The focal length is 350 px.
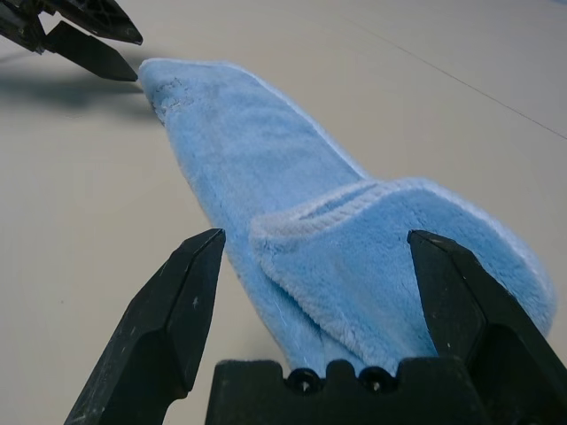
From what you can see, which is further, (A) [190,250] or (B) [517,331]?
(A) [190,250]

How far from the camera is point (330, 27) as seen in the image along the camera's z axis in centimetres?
51.7

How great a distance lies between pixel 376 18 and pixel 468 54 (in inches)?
6.69

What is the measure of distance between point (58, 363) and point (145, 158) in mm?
149

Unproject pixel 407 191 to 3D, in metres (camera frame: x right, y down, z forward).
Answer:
(0.069, -0.011, 0.186)

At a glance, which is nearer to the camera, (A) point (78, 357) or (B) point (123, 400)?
(B) point (123, 400)

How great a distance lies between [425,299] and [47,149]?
26.5cm

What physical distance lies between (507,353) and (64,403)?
156mm

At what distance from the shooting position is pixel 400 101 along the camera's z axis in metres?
0.366

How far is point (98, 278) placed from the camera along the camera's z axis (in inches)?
7.09

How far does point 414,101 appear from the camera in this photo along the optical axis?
0.371m

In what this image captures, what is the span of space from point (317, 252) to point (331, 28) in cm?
45.0

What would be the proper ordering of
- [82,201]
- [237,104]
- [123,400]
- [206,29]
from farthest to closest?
1. [206,29]
2. [237,104]
3. [82,201]
4. [123,400]

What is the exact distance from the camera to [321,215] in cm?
18.9

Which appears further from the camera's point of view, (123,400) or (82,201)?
(82,201)

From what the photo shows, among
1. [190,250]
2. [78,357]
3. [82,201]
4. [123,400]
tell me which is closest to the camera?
[123,400]

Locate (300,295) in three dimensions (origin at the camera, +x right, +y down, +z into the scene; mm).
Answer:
(11, 40, 169)

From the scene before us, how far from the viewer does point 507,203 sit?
0.262m

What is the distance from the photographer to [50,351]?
0.152 m

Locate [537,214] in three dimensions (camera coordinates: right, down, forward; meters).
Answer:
(0.193, 0.002, 0.257)

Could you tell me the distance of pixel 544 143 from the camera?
1.115 ft

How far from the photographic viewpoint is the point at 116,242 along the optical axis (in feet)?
0.649

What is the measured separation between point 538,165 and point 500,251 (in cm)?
19.7
